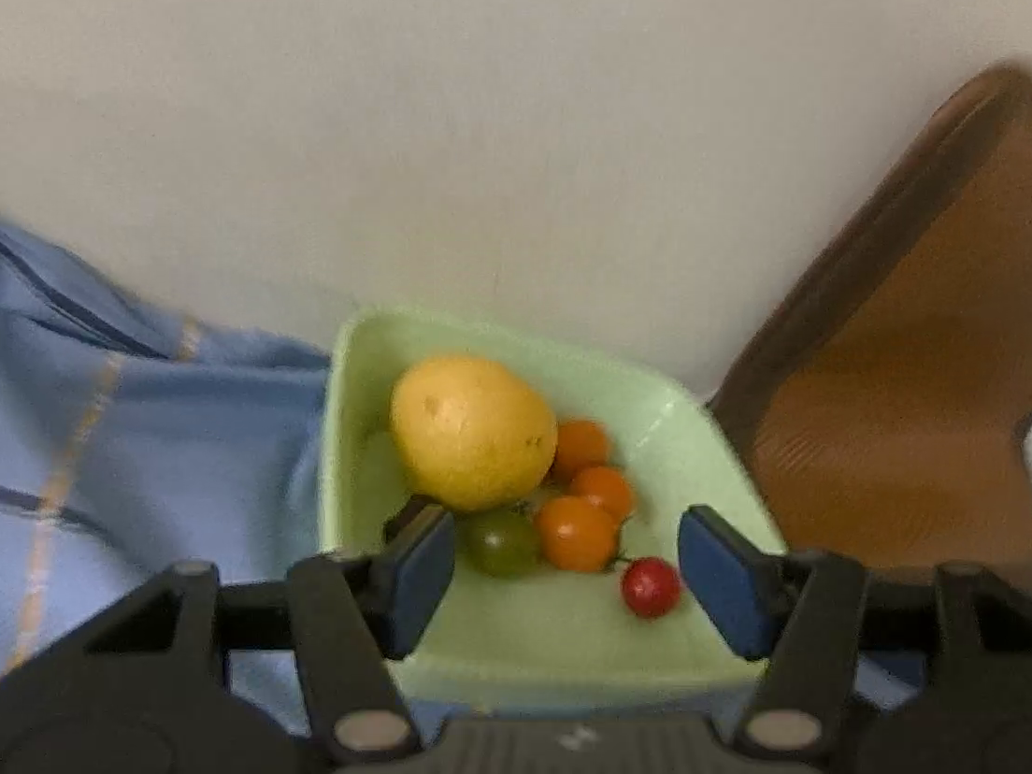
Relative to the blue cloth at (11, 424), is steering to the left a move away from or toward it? toward
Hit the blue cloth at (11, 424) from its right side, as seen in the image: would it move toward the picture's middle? no
